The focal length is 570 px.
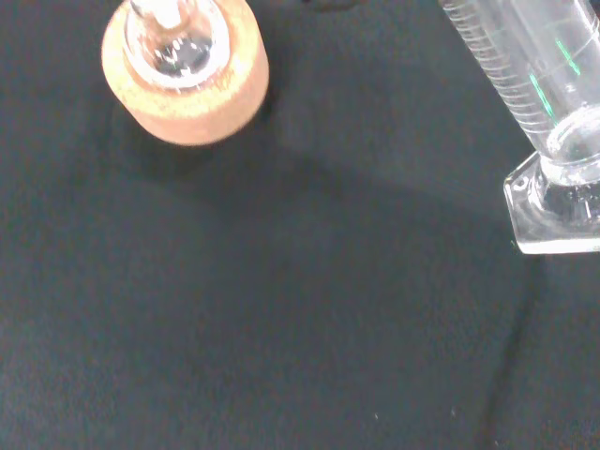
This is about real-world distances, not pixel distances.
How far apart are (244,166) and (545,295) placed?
158 mm

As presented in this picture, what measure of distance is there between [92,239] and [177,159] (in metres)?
0.059

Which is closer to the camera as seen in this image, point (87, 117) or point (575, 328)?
point (575, 328)

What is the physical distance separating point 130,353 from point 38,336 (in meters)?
0.047

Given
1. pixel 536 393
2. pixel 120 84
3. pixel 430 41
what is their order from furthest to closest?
pixel 430 41 > pixel 120 84 > pixel 536 393

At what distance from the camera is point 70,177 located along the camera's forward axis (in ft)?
0.992

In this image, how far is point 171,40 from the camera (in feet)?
0.856

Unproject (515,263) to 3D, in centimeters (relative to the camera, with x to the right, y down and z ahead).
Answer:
(10.0, 1.8, 27.0)

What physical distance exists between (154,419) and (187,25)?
18.1 cm

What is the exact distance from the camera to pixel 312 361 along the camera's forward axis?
0.874 ft

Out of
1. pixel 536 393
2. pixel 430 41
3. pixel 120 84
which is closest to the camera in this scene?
pixel 536 393

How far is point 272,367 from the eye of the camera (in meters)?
0.267

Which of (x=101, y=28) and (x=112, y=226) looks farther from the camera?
(x=101, y=28)

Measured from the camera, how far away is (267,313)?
274 millimetres

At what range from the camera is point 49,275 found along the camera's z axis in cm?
28.9

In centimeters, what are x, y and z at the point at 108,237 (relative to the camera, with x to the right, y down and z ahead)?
(-9.8, 0.6, 29.2)

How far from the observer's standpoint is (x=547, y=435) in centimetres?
25.0

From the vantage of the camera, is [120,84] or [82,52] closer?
[120,84]

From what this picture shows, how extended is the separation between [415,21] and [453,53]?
2.8 cm

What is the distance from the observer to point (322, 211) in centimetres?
28.6

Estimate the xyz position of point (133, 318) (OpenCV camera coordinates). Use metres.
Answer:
(-0.082, 0.045, 0.279)

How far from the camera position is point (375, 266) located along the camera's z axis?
0.276 m

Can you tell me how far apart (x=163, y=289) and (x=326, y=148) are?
0.355ft
